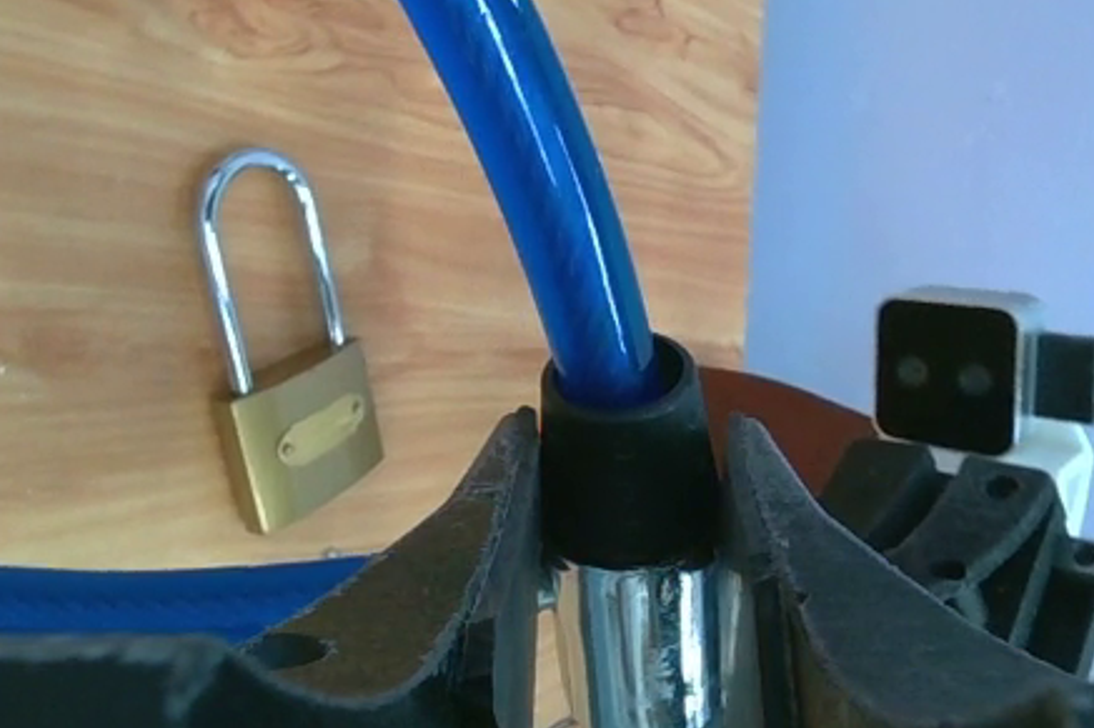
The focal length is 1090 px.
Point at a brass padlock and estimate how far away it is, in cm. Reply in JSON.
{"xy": [299, 414], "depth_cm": 33.8}
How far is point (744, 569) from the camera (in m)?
0.11
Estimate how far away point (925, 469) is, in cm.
26.2
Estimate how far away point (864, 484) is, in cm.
26.2
